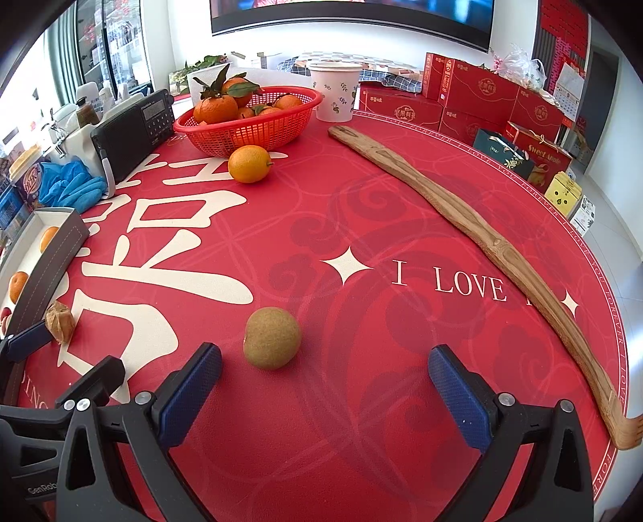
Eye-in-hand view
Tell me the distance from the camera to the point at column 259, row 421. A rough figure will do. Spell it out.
Ninety-five millimetres
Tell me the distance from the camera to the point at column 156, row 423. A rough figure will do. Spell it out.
Fifty-three millimetres
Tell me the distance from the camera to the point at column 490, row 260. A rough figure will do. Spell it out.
One hundred fifty millimetres
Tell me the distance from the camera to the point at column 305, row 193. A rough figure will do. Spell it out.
One hundred eighty-eight millimetres
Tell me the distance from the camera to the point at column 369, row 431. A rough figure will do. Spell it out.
Ninety-two millimetres
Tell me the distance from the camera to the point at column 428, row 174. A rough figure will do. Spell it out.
Two hundred fourteen millimetres
